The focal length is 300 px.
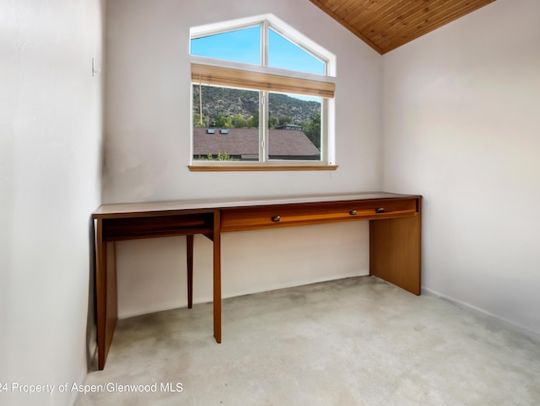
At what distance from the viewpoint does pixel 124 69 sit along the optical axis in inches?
82.2

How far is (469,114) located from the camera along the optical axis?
2153 mm

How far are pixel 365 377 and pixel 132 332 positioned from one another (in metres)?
1.44

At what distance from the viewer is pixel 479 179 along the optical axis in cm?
211

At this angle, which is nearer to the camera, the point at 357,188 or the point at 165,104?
the point at 165,104

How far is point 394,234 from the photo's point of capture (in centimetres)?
270

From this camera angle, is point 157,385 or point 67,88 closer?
point 67,88

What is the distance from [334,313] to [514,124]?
5.62 feet

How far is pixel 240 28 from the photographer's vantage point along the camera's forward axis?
2509 millimetres

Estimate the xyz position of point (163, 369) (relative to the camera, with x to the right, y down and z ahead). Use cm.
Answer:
(-54, 85, 157)

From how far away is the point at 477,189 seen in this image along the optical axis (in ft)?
6.96

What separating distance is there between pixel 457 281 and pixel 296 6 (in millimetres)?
2602

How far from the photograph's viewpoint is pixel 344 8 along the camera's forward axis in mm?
2561

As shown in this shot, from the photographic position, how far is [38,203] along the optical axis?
90 cm

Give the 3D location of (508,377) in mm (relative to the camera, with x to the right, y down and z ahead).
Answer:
(1157, 847, 1445)

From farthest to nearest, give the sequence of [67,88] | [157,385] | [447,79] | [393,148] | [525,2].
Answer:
[393,148]
[447,79]
[525,2]
[157,385]
[67,88]

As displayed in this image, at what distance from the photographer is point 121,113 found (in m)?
2.09

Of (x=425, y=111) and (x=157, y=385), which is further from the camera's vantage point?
(x=425, y=111)

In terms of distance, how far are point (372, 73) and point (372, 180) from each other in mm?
1014

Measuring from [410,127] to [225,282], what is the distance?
6.75 ft

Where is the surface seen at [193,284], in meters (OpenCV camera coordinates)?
(-0.59, 0.63, 2.35)

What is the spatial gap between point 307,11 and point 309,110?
2.71 feet

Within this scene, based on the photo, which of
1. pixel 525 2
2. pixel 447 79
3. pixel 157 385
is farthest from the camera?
pixel 447 79
